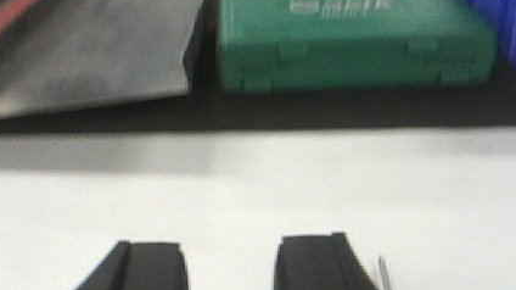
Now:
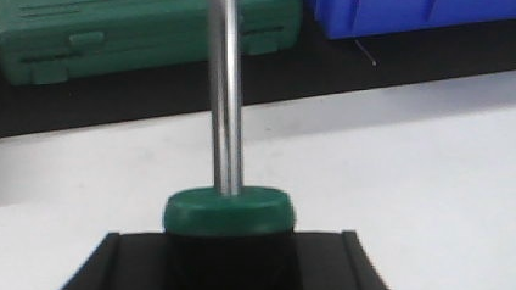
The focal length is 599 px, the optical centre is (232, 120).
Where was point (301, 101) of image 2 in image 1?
[492, 131]
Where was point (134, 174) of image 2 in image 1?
[325, 168]
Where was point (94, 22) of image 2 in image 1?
[302, 38]
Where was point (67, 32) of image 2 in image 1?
[279, 44]
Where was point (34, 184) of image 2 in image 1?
[237, 165]
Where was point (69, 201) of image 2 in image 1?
[267, 180]
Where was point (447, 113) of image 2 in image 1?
out of view
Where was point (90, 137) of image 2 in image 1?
[286, 139]
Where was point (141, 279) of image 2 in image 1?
on the gripper
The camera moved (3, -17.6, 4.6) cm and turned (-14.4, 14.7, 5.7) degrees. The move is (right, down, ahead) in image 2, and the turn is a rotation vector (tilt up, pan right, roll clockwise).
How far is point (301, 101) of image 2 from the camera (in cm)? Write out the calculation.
Same point in image 1: (492, 131)
Lens distortion: small
Corrected for the turn = (492, 131) rotated by (14.4, -14.7, -5.7) degrees = (321, -36)
Disparity in y = -36 - 101 = -137 px
Pixels from centre = -36 - 120 = -156 px
Depth = (focal length · move down - pixels from centre · move ahead) / disparity = (599 · (-17.6) - (-156) · 4.6) / (-137) = (-10542.4 - (-717.6)) / (-137) = -9824.8 / (-137) = 71.7 cm
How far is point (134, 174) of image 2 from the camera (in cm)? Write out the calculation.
Same point in image 1: (325, 168)
Lens distortion: small
Corrected for the turn = (325, 168) rotated by (14.4, -14.7, -5.7) degrees = (167, 14)
Disparity in y = 14 - 174 = -160 px
Pixels from centre = 14 - 120 = -106 px
Depth = (focal length · move down - pixels from centre · move ahead) / disparity = (599 · (-17.6) - (-106) · 4.6) / (-160) = (-10542.4 - (-487.6)) / (-160) = -10054.8 / (-160) = 62.8 cm
